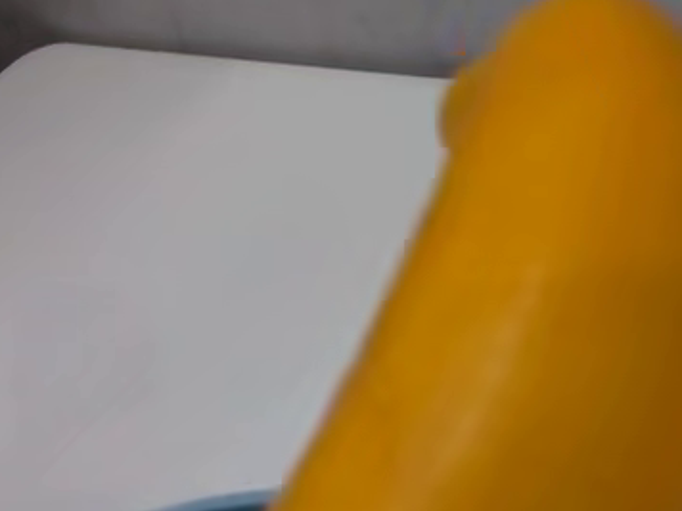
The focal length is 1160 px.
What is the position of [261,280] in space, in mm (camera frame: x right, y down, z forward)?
(-35, 11, 520)

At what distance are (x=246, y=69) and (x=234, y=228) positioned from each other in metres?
0.156

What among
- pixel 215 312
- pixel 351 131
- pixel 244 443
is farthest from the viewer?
pixel 351 131

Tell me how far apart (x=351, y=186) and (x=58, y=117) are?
239 mm

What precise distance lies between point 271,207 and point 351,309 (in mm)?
101

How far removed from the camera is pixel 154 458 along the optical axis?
44.8 centimetres

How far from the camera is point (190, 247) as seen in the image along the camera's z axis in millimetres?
558

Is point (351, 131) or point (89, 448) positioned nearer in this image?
point (89, 448)

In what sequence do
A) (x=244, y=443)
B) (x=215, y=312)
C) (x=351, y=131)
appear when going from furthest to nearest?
(x=351, y=131), (x=215, y=312), (x=244, y=443)

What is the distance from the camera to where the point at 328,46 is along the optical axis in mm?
645

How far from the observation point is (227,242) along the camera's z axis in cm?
55.3

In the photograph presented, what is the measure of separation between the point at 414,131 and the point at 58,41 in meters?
0.314

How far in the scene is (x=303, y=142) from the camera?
60.2 centimetres

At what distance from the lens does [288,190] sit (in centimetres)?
57.2

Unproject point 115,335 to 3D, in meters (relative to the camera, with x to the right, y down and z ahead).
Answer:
(-0.100, 0.036, 0.522)

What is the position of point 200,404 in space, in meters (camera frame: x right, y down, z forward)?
(-0.056, 0.060, 0.465)

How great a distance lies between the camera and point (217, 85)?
2.237 feet

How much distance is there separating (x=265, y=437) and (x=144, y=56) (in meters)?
0.369

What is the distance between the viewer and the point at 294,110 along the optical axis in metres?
0.632

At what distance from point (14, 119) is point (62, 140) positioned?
0.059m

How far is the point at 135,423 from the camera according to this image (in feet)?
1.538

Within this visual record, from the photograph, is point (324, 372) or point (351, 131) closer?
point (324, 372)

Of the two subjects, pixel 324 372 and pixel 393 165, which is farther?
pixel 393 165
